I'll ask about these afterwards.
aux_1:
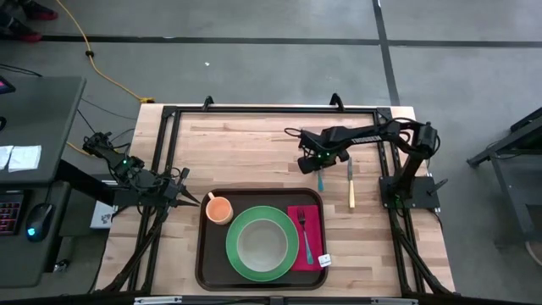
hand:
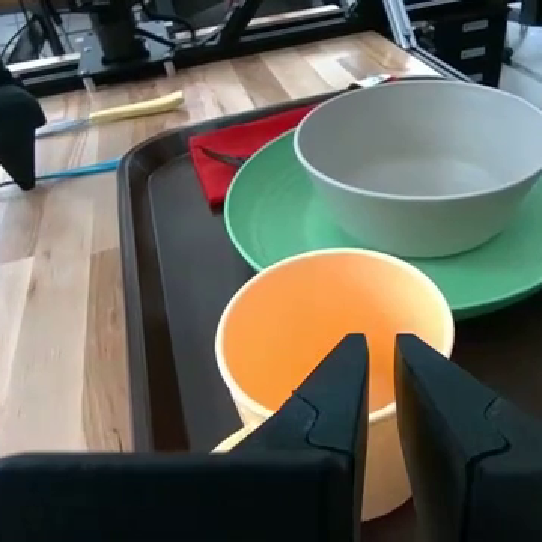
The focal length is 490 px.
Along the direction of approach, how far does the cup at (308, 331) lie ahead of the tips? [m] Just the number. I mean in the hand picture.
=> 0.105
